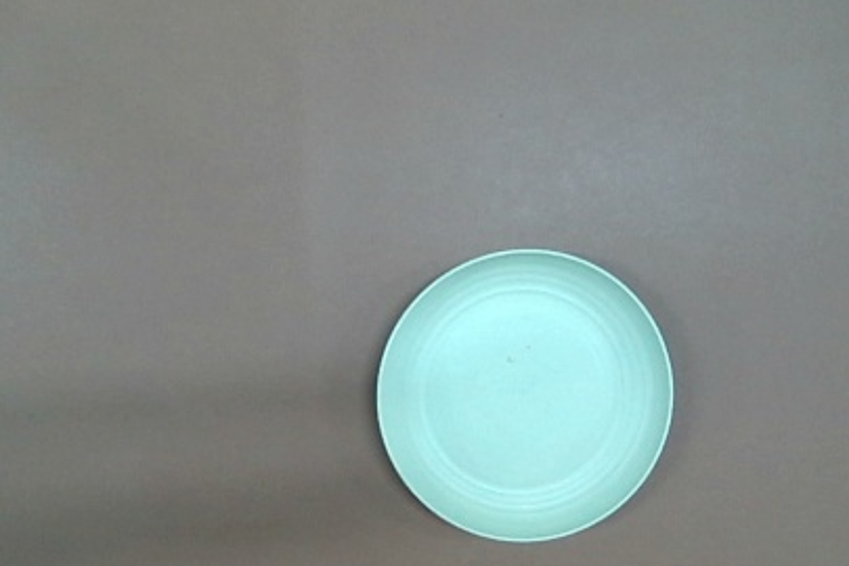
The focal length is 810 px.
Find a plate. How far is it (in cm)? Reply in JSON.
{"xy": [527, 372], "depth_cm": 62.7}
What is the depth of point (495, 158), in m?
0.612
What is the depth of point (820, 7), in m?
0.596
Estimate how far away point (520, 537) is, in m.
0.631
